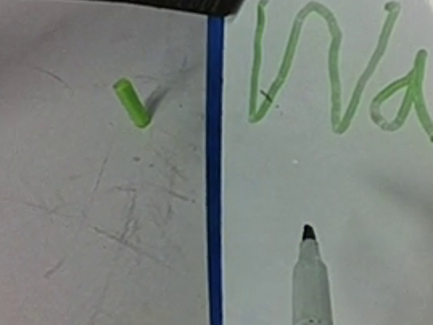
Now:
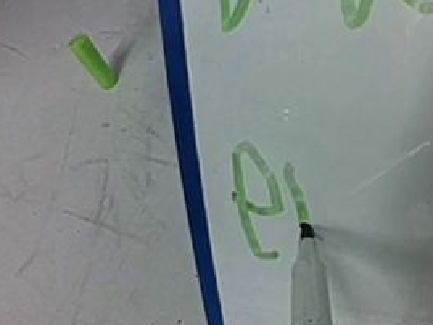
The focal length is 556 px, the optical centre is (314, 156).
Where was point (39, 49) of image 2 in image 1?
[82, 82]
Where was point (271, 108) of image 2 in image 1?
[276, 178]
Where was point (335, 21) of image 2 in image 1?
[326, 127]
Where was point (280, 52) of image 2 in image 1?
[287, 142]
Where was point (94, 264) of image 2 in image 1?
[115, 275]
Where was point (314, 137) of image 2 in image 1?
[304, 202]
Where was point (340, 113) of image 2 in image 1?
[323, 188]
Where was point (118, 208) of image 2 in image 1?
[140, 231]
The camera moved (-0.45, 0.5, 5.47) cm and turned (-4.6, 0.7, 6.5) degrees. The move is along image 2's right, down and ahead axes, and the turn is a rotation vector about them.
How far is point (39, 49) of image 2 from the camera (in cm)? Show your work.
In image 1: (82, 82)
Lens distortion: too large to triangulate
Estimated depth: about 35.1 cm
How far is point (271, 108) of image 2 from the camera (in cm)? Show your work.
In image 1: (276, 178)
Lens distortion: small
Corrected for the turn = (276, 178) rotated by (4.6, -0.7, -6.5) degrees = (269, 138)
Disparity in y = 138 - 108 = 30 px
Pixels from centre = 138 - 156 = -18 px
Depth = (focal length * move down - pixels from centre * move ahead) / disparity = (556 * 0.5 - (-18) * 5.47) / 30 = (278 - (-98.46)) / 30 = 376.46 / 30 = 12.5 cm
